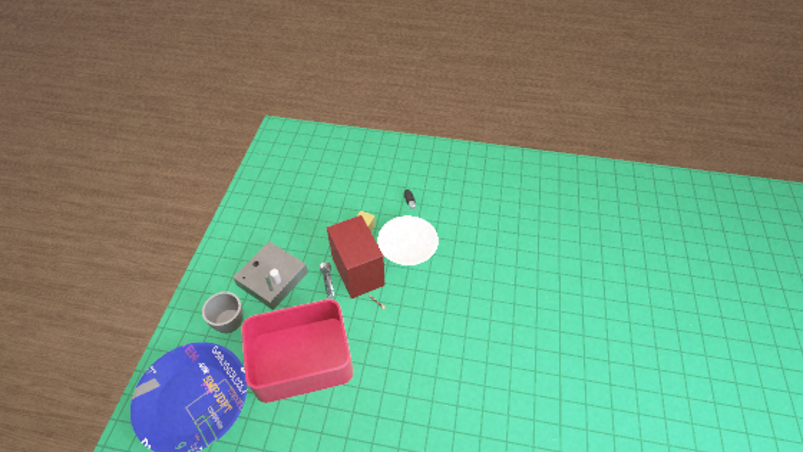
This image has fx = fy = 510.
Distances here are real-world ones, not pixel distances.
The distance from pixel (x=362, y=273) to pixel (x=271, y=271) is 5.4 inches.
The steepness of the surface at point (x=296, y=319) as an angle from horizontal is 89°.
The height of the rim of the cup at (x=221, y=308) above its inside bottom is 1.5 inches.
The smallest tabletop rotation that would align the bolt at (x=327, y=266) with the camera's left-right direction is 76°.
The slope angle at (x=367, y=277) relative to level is 90°.
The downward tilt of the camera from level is 53°.
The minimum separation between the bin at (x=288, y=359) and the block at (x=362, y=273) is 1.4 inches.
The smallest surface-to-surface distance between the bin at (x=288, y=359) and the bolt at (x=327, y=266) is 1.1 inches.
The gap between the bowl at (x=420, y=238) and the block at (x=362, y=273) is 0.6 inches.
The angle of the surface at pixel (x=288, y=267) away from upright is 89°.
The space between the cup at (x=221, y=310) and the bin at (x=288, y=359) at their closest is 0.9 inches.
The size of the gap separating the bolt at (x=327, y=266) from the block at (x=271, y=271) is 0.7 inches.
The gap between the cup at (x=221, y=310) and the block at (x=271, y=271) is 1.0 inches.
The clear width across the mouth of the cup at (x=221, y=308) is 1.9 inches.
